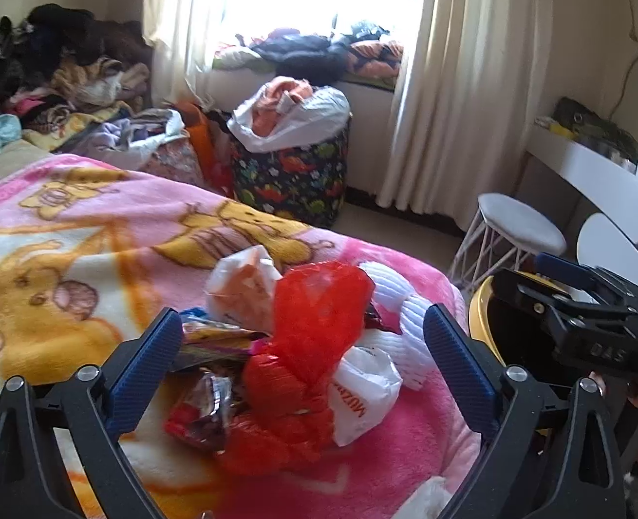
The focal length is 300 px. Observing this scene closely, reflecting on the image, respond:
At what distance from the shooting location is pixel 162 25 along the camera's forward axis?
1175 millimetres

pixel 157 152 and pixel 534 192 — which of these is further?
pixel 534 192

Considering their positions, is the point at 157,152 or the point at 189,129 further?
the point at 189,129

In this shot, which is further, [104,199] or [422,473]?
[104,199]

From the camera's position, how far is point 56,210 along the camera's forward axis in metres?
0.348

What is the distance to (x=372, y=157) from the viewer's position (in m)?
1.408

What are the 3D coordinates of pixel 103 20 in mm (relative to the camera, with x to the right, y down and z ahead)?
(-1612, -1770, 1256)

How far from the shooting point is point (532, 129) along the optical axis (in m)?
1.055

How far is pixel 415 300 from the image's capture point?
0.868 feet

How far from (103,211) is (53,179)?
25.3cm

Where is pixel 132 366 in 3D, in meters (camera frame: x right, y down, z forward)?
(-0.054, 0.033, 0.072)

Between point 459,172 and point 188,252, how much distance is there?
4.407 ft

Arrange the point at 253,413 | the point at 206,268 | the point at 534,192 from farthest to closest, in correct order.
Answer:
the point at 534,192, the point at 206,268, the point at 253,413

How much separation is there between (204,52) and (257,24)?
599mm

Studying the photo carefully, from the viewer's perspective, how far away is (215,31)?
124.2 centimetres

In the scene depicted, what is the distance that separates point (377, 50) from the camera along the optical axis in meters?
1.184

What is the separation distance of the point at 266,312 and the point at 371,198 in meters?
1.406

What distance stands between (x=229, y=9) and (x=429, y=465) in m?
2.540

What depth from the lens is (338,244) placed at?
0.404 meters

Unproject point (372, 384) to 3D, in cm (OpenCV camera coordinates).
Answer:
(3.7, 8.5, 18.9)

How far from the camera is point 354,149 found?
4.662 feet

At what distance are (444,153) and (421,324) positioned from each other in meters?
1.216

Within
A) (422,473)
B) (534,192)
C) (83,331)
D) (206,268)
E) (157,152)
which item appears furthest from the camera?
(534,192)
